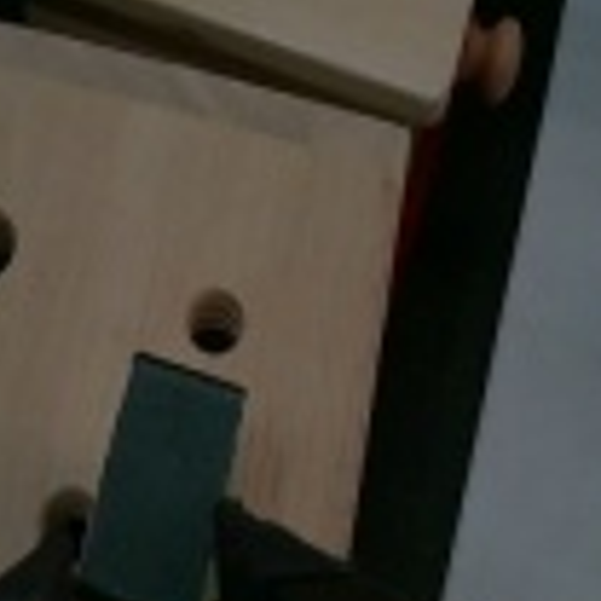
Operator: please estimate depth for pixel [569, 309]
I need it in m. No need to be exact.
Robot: 0.37 meters
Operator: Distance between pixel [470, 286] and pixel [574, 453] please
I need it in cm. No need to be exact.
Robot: 6 centimeters
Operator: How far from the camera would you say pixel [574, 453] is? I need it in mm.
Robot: 342 millimeters
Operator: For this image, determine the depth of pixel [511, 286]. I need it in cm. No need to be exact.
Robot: 37 centimeters
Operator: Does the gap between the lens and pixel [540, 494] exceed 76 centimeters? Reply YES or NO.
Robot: NO
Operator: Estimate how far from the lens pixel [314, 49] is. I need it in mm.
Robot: 283 millimeters
